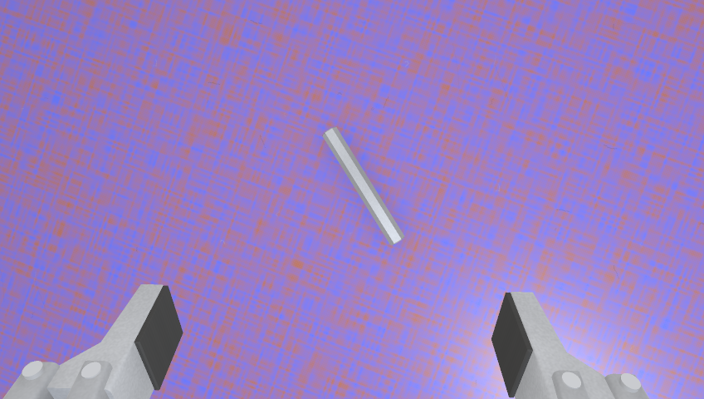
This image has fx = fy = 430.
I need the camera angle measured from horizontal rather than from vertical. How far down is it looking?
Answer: 86°
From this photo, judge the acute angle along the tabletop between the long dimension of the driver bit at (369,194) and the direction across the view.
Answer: 58°
